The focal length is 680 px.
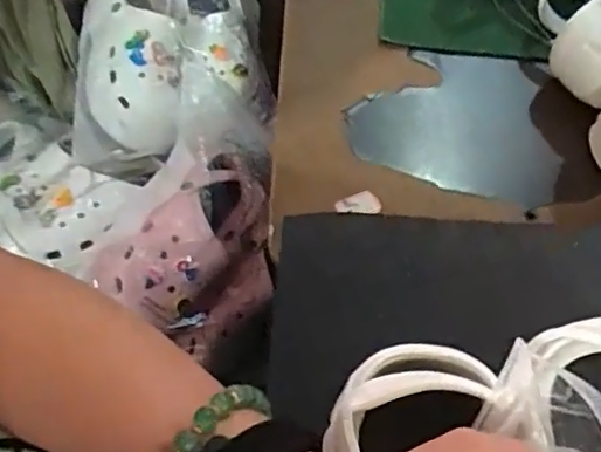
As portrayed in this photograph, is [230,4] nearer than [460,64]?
No

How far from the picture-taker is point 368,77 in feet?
2.150

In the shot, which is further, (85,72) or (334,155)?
(85,72)

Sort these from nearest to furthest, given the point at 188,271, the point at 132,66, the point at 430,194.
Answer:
the point at 430,194
the point at 188,271
the point at 132,66

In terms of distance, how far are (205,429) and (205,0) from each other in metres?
0.740

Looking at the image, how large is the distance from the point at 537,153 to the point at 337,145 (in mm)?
191

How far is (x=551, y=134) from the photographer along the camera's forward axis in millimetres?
651

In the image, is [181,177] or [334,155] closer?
[334,155]

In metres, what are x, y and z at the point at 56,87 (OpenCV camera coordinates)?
(-0.339, -0.193, 0.933)

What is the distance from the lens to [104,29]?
2.781 ft

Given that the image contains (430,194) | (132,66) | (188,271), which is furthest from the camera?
(132,66)

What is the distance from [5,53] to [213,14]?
29.7cm

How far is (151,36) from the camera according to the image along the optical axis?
32.69 inches

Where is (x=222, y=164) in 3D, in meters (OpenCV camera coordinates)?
(-0.094, -0.074, 0.813)

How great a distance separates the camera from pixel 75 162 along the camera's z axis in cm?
80.2

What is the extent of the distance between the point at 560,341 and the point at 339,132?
14.31 inches

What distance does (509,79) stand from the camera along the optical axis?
0.666 meters

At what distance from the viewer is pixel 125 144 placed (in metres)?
0.837

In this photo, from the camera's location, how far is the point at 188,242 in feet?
2.427

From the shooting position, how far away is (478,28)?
28.40 inches

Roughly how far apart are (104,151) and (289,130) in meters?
0.299

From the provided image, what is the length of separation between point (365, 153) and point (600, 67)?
8.78 inches

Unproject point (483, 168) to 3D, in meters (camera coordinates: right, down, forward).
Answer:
(0.175, -0.055, 0.645)
